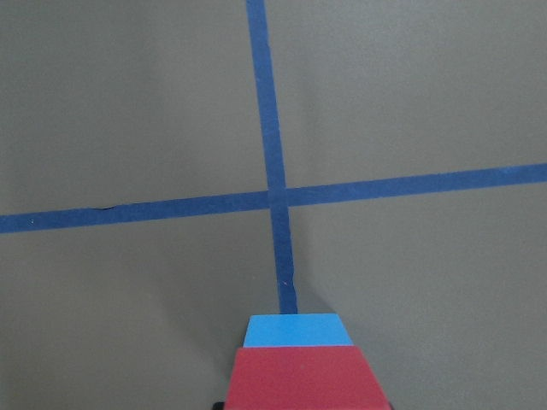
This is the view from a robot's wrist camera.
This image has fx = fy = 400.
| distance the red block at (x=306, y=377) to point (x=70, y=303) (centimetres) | 15.0 |
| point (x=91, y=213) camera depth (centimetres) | 22.1 |
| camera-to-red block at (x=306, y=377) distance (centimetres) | 14.2 |
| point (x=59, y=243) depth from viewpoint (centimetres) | 22.2 |
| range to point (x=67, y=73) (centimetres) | 21.9 |
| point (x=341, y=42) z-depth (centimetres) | 21.7 |
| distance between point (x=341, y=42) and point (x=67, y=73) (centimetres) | 15.2 |
